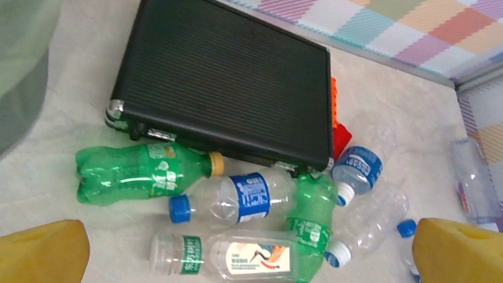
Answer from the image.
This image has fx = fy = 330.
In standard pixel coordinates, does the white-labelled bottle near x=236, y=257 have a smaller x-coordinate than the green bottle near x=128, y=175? No
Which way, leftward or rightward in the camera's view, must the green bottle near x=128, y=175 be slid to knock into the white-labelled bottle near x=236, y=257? Rightward
